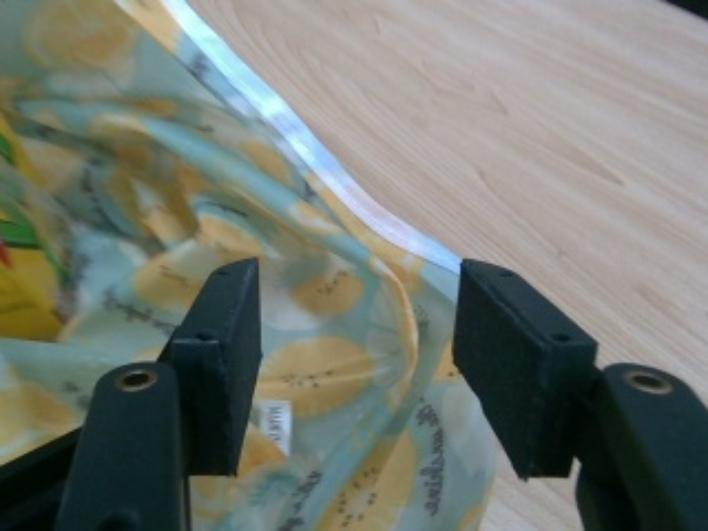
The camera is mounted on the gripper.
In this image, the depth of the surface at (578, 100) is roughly 29 centimetres.
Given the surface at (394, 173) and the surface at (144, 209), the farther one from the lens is the surface at (394, 173).
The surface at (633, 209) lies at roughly 25 centimetres from the camera.
